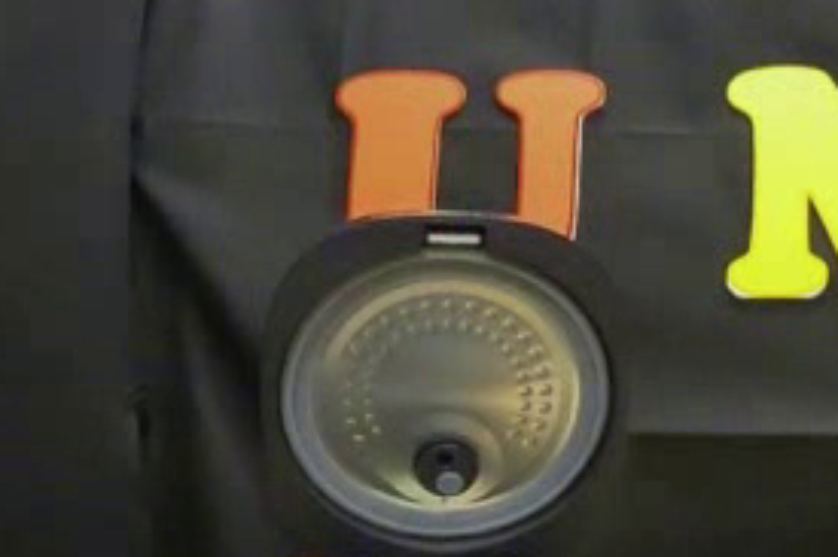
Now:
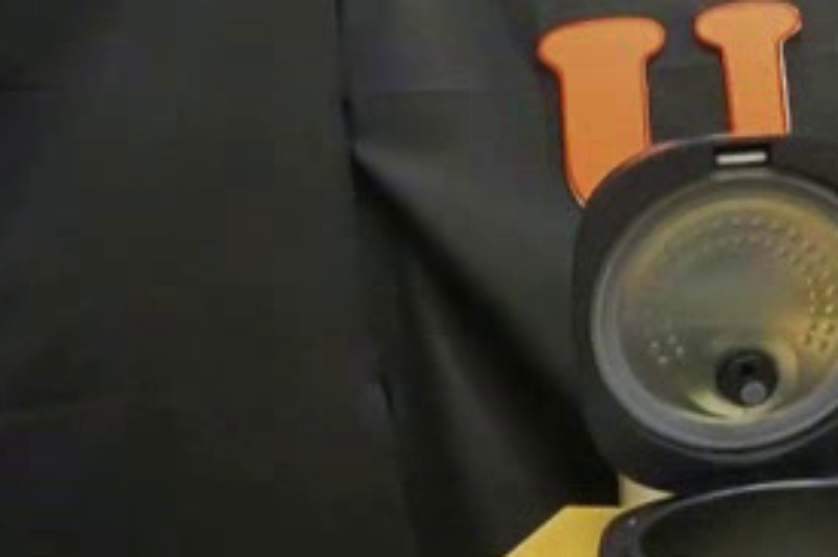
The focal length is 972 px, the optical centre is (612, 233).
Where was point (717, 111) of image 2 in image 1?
[507, 178]
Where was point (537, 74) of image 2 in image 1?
[333, 120]
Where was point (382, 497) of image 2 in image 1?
[126, 527]
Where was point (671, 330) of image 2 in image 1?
[370, 407]
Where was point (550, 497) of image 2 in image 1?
[293, 548]
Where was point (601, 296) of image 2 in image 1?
[295, 364]
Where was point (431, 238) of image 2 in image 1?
[199, 274]
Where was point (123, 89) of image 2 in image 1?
out of view
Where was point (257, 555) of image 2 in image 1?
out of view
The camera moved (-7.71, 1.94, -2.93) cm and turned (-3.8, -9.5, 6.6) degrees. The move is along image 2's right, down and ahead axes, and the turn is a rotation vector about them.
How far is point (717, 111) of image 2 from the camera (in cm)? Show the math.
Same point in image 1: (507, 178)
Lens distortion: too large to triangulate
Estimated depth: about 112.0 cm
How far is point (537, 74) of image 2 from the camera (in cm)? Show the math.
Same point in image 1: (333, 120)
Lens distortion: too large to triangulate
Estimated depth: about 116.5 cm
